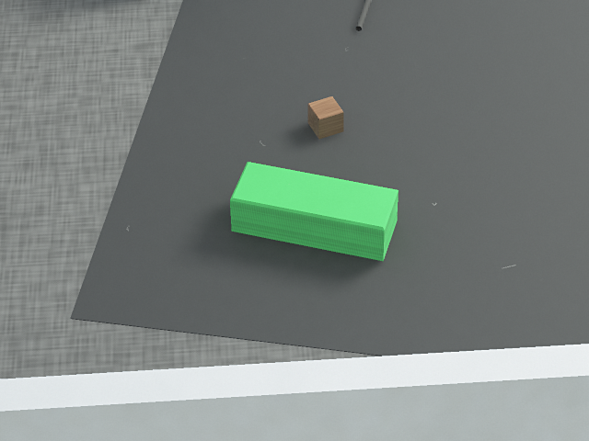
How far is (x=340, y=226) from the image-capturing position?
1092 millimetres

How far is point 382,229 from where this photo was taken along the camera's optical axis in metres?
1.08

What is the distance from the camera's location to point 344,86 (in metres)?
1.24

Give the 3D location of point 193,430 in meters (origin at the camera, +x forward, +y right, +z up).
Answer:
(0.780, -0.050, -0.104)

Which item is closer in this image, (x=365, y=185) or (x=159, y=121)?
(x=365, y=185)

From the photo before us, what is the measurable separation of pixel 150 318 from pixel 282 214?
118 millimetres

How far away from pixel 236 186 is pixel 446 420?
0.37 metres

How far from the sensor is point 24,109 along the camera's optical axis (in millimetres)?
1227

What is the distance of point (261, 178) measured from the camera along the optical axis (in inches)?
44.01

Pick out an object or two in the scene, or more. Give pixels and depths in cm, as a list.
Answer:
- cube (325, 118): 118.4 cm

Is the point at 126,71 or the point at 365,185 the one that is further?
the point at 126,71

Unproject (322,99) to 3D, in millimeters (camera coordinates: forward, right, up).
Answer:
(1198, 21, 92)

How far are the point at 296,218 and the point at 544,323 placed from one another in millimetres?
186

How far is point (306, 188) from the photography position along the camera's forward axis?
1.11 m

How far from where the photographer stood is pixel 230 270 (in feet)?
3.62

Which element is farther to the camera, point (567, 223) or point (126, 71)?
point (126, 71)

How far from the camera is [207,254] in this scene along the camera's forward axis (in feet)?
3.65

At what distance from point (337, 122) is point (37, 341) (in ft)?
0.95
